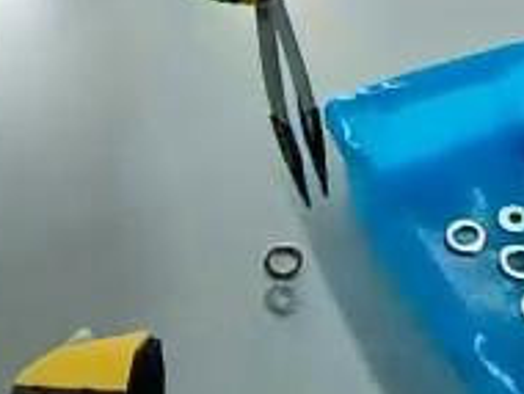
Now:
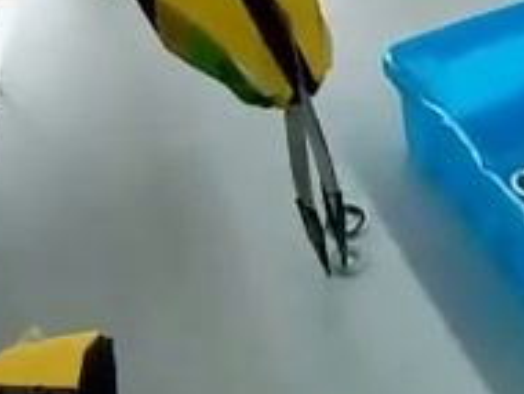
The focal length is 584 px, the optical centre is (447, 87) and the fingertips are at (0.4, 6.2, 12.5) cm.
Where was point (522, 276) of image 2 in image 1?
[445, 332]
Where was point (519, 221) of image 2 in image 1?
[445, 277]
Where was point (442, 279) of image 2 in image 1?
[371, 327]
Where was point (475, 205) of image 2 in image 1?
[406, 258]
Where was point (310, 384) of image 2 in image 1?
out of view
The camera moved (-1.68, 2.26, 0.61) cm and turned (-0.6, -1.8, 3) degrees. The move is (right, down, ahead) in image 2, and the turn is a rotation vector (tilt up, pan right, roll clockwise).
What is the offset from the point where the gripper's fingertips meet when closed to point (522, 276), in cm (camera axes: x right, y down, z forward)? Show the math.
Same point in image 1: (445, 332)
Lens distortion: too large to triangulate
Estimated depth ~ 20.1 cm
Right of the camera ~ 2.7 cm
Down from the camera ~ 6.8 cm
Offset = (right, down, depth) - fingertips = (2.7, 6.8, 20.1) - (0.4, 6.2, 12.5) = (2.3, 0.6, 7.6) cm
Would closing now pinch that exact spot? no
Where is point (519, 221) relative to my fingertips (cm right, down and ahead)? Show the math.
Same point in image 1: (445, 277)
Lens distortion: too large to triangulate
Estimated depth ~ 18.7 cm
Right of the camera = (x - centre x) * depth / focal length = (519 - 447) * 18.7 / 584 = 2.3 cm
Down from the camera = (y - centre y) * depth / focal length = (221 - 87) * 18.7 / 584 = 4.3 cm
Offset = (right, down, depth) - fingertips = (2.3, 4.3, 18.7) - (0.4, 6.2, 12.5) = (1.9, -1.9, 6.2) cm
Would closing now pinch that exact spot? no
